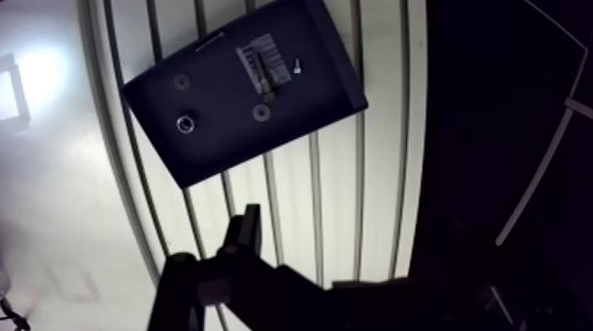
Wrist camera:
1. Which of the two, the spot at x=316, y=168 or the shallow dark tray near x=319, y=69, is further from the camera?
spot at x=316, y=168
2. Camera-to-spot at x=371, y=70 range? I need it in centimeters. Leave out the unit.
33.2
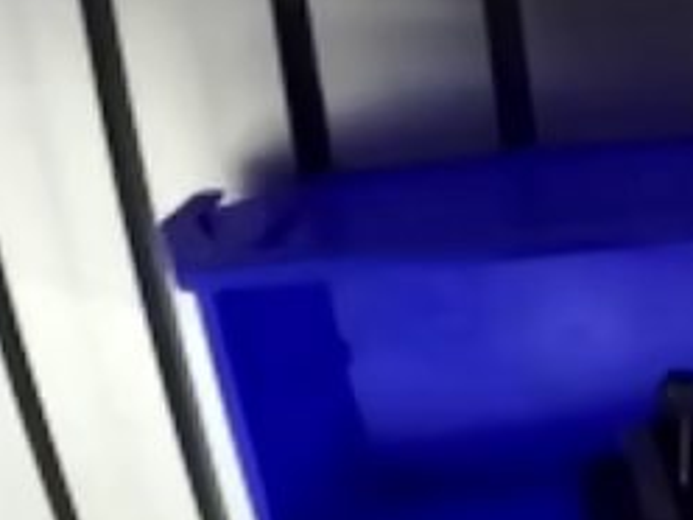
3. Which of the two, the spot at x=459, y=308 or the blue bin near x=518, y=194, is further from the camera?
spot at x=459, y=308
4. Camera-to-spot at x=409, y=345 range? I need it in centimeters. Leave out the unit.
27.1
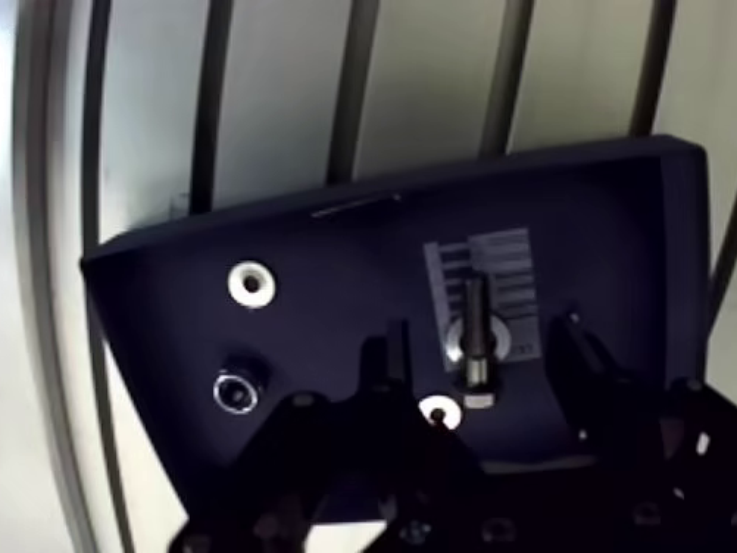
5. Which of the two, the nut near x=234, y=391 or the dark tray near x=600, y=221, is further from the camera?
nut
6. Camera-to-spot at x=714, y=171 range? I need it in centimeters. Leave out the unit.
17.4
